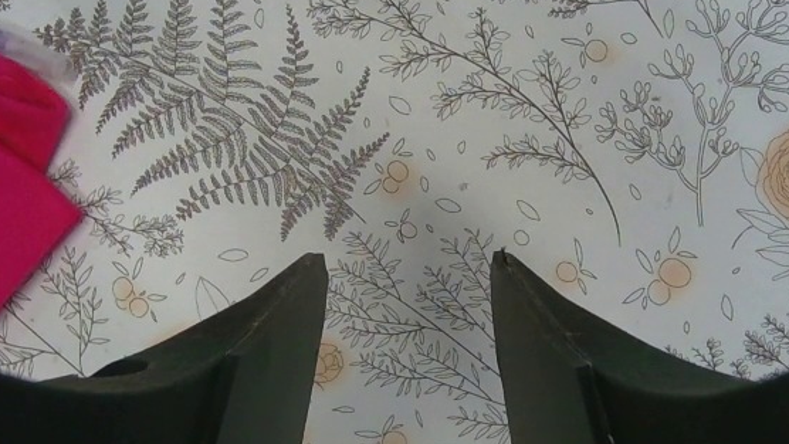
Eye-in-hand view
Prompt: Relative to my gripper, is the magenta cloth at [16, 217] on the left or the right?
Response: left

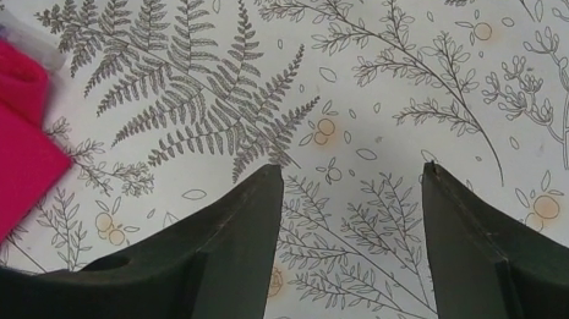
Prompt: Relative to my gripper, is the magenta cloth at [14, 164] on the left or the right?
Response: left

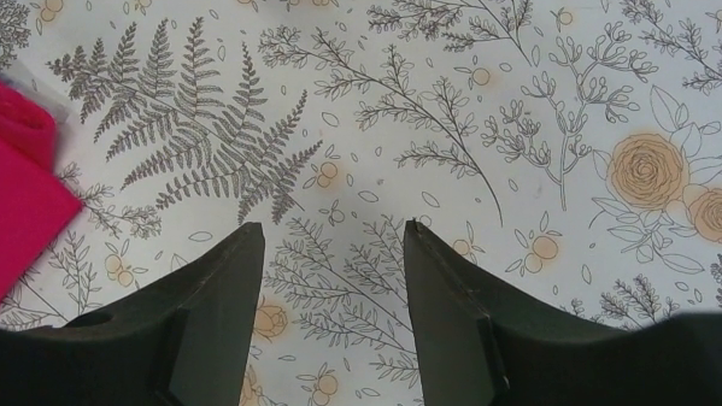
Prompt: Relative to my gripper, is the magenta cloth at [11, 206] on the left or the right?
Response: left

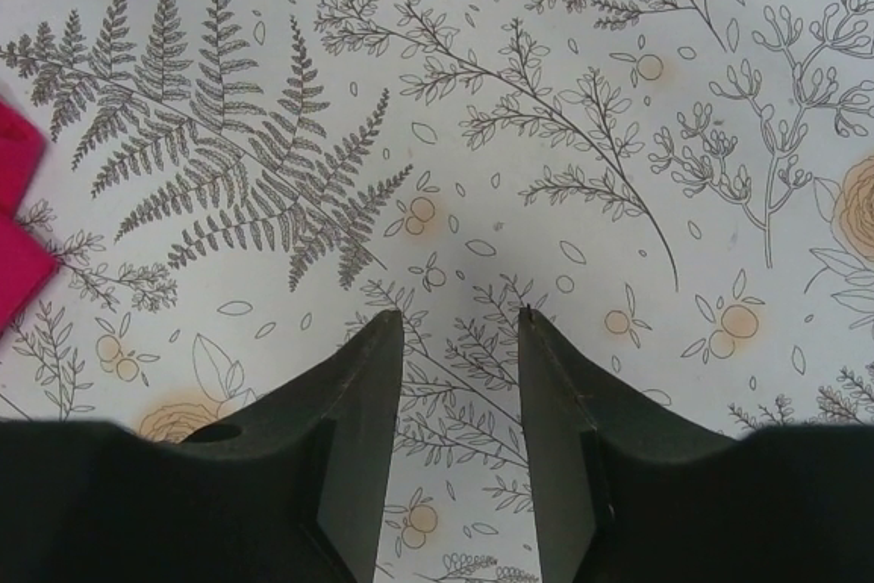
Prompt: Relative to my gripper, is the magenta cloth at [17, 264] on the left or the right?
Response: left

